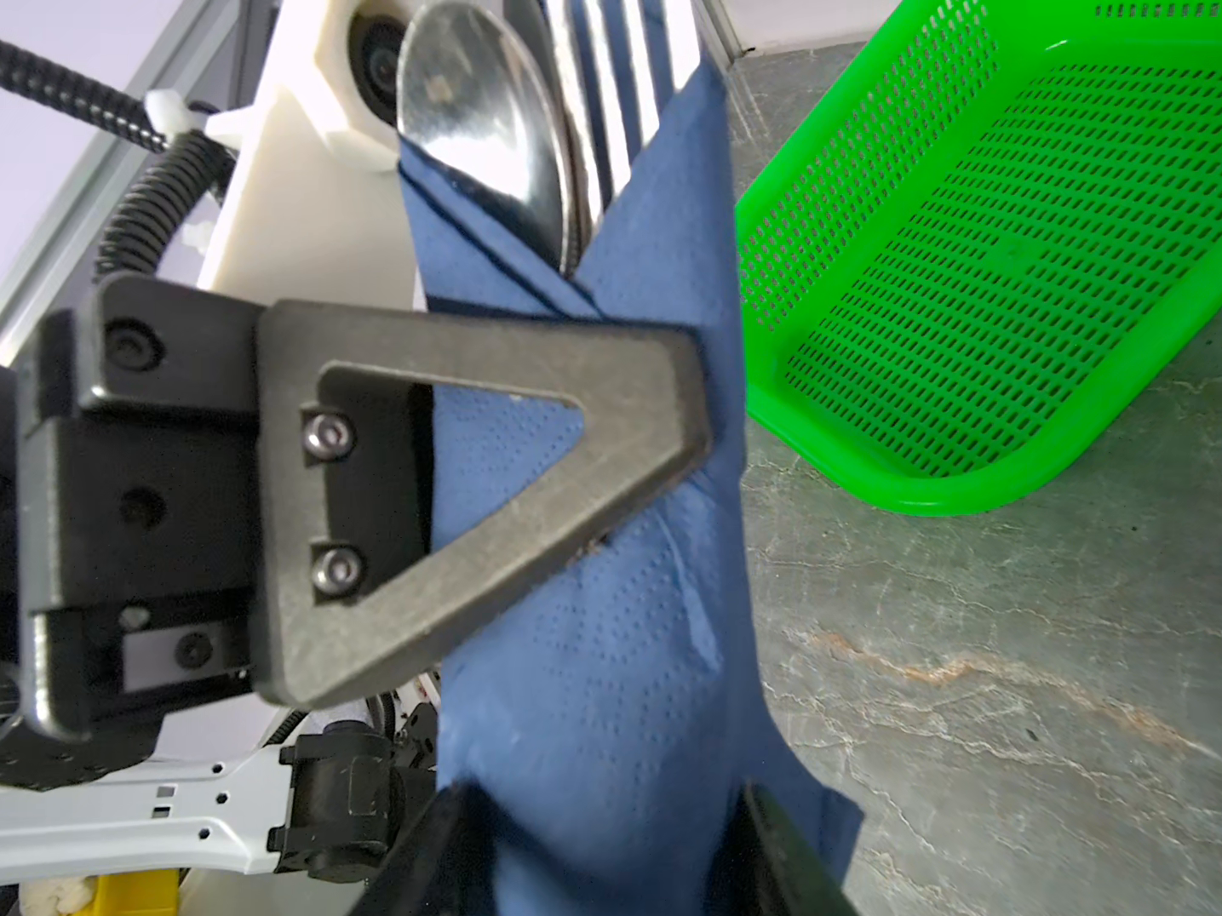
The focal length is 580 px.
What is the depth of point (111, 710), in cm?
9.1
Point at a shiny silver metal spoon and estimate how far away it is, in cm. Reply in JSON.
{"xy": [481, 123], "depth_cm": 8.5}
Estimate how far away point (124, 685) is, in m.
0.092
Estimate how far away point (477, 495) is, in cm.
9.4
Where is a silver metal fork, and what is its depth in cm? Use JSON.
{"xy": [609, 80], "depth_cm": 7.5}
